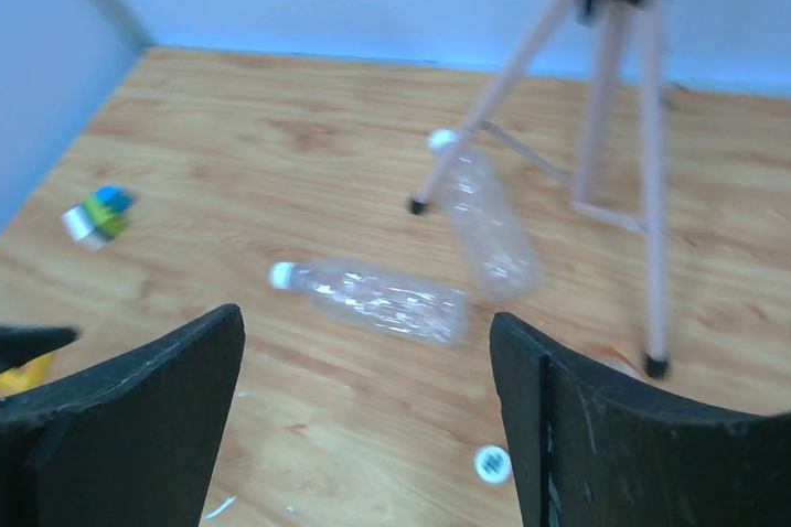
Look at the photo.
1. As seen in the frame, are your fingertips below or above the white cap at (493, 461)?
In the frame, the fingertips are above the white cap at (493, 461).
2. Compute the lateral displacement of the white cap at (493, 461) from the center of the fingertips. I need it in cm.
Approximately 9.8 cm right.
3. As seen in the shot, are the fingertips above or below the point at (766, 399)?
The fingertips appear above the point at (766, 399) in the shot.
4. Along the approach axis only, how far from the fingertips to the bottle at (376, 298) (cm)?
17.6 cm ahead.
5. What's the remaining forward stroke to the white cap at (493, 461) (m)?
Still 0.042 m.
